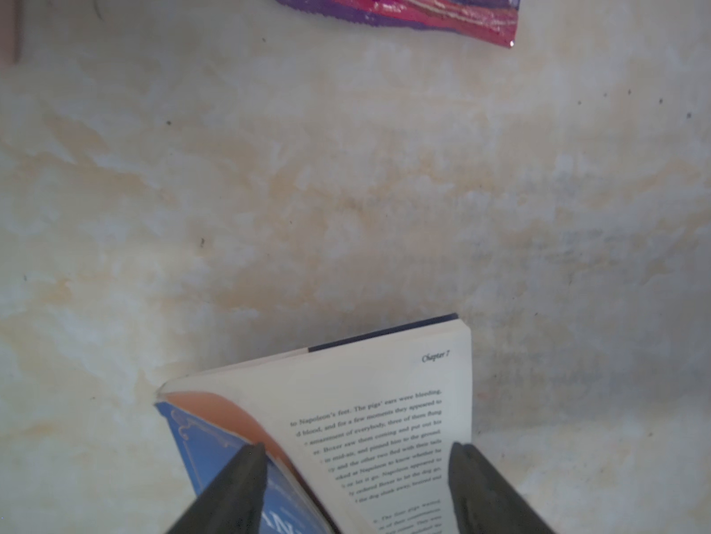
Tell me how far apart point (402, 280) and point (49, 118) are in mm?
189

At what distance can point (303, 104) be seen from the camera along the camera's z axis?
0.504 feet

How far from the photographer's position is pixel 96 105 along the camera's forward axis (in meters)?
0.14

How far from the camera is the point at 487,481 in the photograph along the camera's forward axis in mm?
73

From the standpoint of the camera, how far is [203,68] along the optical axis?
14.4 centimetres

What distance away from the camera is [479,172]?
0.17 meters

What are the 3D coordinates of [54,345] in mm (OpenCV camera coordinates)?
(-157, 38, 148)

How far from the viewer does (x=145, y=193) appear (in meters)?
0.15

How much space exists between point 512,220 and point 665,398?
0.18 m

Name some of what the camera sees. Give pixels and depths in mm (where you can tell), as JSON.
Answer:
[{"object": "snack bag", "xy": [419, 16], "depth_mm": 149}, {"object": "book", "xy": [373, 416]}]

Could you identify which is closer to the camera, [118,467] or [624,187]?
[118,467]

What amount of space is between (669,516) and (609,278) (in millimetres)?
201

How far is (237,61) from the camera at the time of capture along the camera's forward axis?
0.15m

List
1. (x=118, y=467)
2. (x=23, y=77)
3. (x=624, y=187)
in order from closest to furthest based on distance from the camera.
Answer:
(x=23, y=77), (x=118, y=467), (x=624, y=187)

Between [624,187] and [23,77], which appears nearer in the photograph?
[23,77]

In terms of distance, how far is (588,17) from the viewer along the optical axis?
0.566 feet

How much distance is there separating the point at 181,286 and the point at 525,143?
0.21 meters

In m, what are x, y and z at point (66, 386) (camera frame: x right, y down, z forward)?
(-0.155, 0.060, 0.152)
